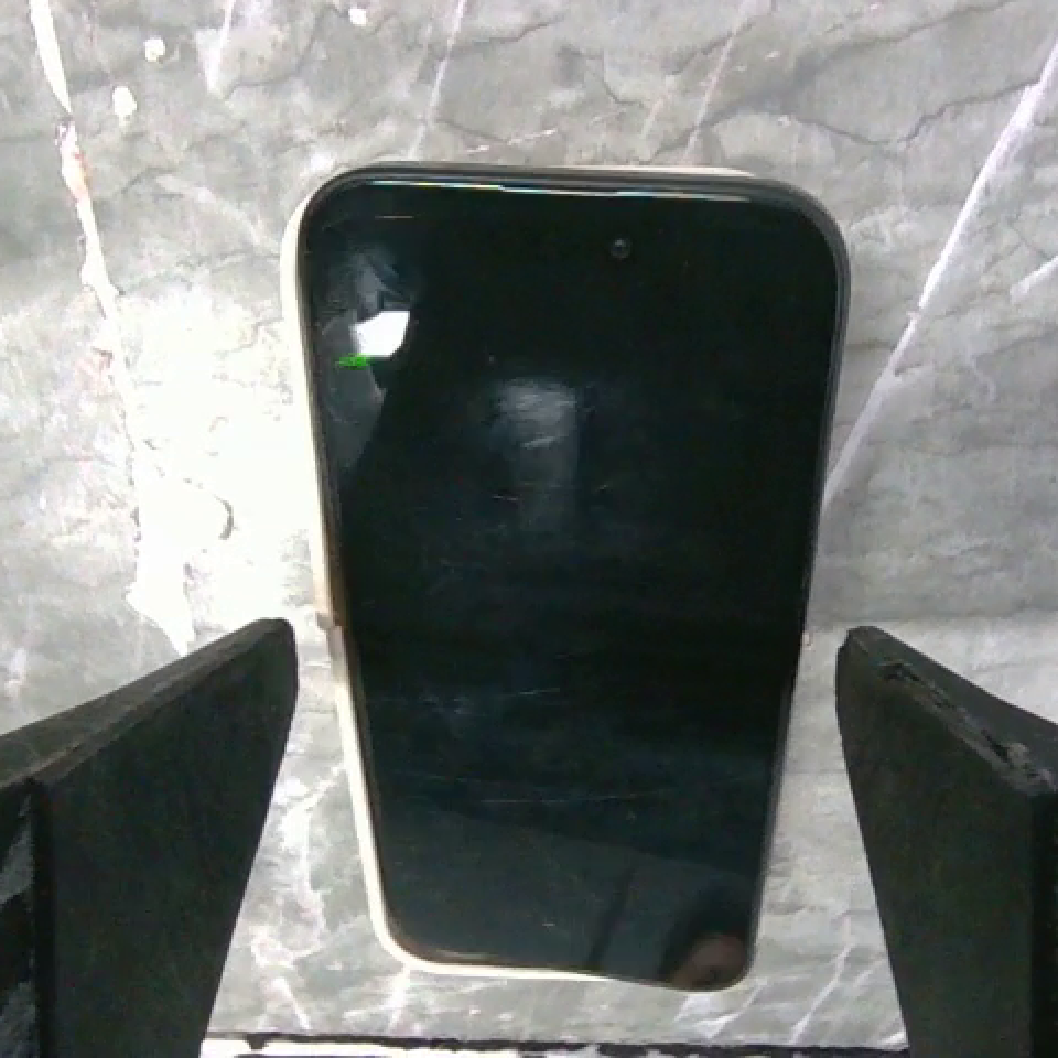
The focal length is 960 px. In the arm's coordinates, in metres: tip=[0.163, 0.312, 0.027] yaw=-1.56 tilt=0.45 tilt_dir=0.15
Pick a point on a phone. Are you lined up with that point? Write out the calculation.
Phone: at (569, 325)
Spot straight below the gripper: (567, 644)
Offset right in the picture ≈ 0.003 m
Offset up in the picture ≈ 0.051 m
Picture right, in the arm's axes = (cos(yaw), sin(yaw)) = (cos(-1.56), sin(-1.56)) = (0.011, -1.000)
Picture up, in the arm's axes = (-sin(yaw), cos(yaw)) = (1.000, 0.011)
Move = offset right × picture right + offset up × picture up = 0.003 × (0.011, -1.000) + 0.051 × (1.000, 0.011) = (0.051, -0.002) m
New position = tip + move = (0.163, 0.312) + (0.051, -0.002) = (0.214, 0.310) m
Distance to move = √(0.051² + (-0.002)²) = 0.051 m
Lined up (within 0.02 m)? 0.051 ≥ 0.02, so no
